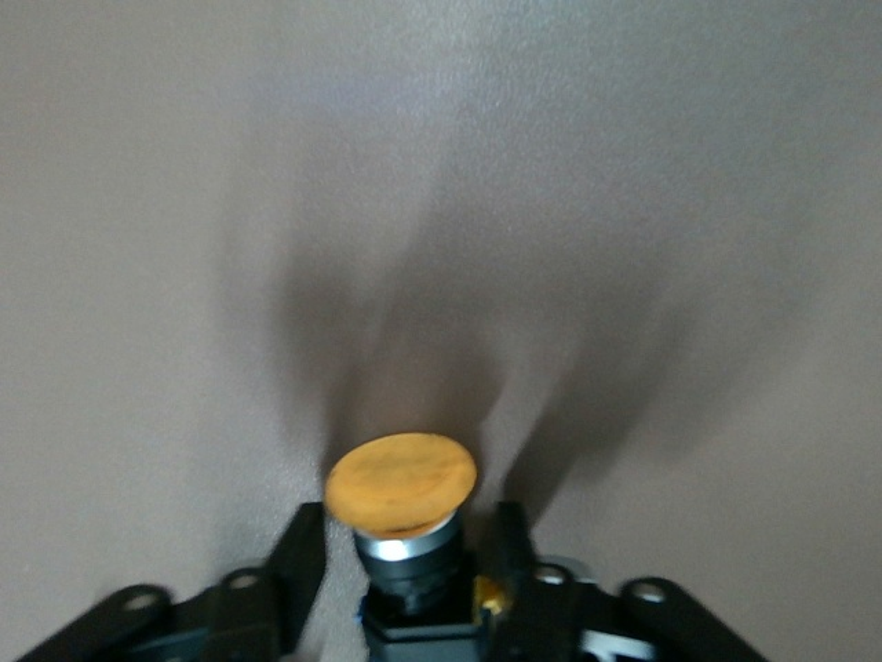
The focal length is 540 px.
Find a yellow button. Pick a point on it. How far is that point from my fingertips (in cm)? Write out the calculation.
Where the fingertips would meet: at (409, 527), depth ≈ 16.4 cm
Yellow button: at (393, 488), depth ≈ 12.9 cm
Forward = object depth - fingertip depth = 12.9 - 16.4 = -3.5 cm
Right of the fingertips ≈ -0.1 cm
Down from the fingertips ≈ -2.2 cm
Distance = √(forward² + right² + down²) = √((-3.5)² + (-0.1)² + (-2.2)²) = 4.1 cm
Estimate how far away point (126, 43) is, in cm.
13.3
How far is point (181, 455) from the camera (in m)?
0.16
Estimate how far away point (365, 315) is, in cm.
14.7
